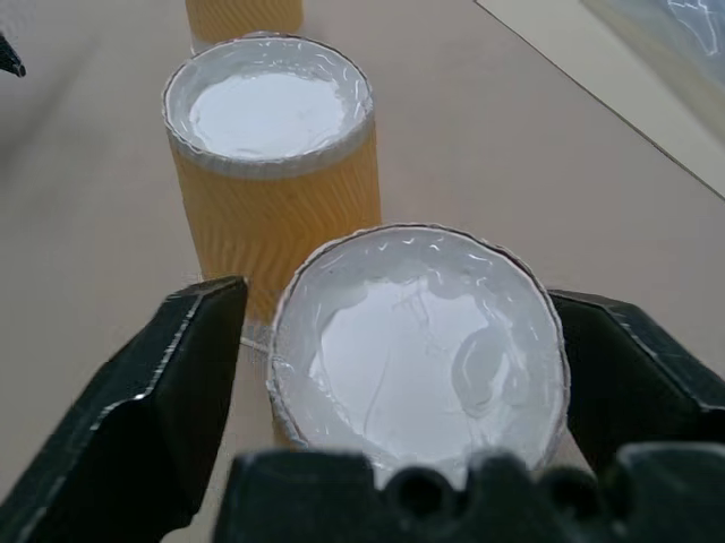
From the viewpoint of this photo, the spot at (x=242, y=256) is 12.5 cm away.
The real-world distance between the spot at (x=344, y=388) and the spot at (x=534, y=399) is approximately 3.3 cm.
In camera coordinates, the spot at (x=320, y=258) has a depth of 8.3 cm.
